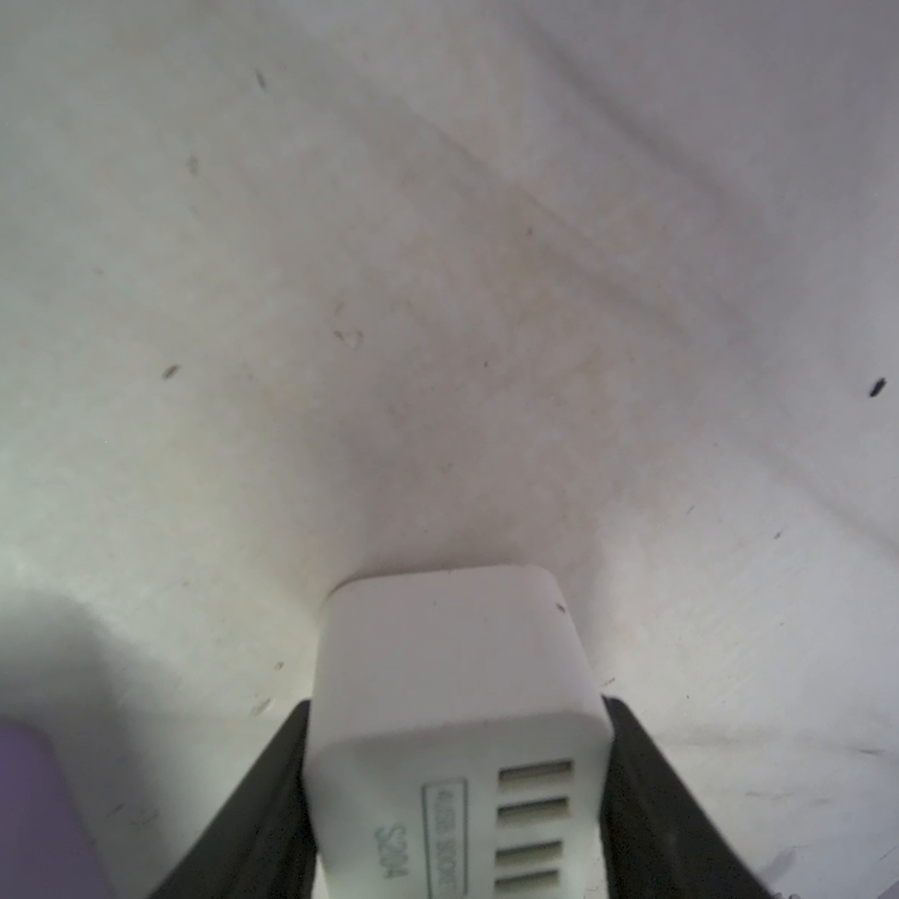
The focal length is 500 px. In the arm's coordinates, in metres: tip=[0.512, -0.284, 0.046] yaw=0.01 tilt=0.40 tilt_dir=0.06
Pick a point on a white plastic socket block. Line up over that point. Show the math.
White plastic socket block: at (461, 735)
Going straight down, the gripper lands at: (465, 728)
Error right in the picture ~ -0.007 m
Error up in the picture ~ 0.020 m
Picture right, in the arm's axes = (cos(yaw), sin(yaw)) = (cos(0.01), sin(0.01)) = (1.000, 0.010)
Picture up, in the arm's axes = (-sin(yaw), cos(yaw)) = (-0.010, 1.000)
Move = error right * picture right + error up * picture up = -0.007 * (1.000, 0.010) + 0.020 * (-0.010, 1.000) = (-0.007, 0.020) m
Target = tip + move = (0.512, -0.284) + (-0.007, 0.020) = (0.505, -0.264) m
Length of the move = sqrt((-0.007)**2 + 0.020**2) = 0.021 m
Lined up before moving (within 0.02 m)? 0.021 >= 0.02, so no
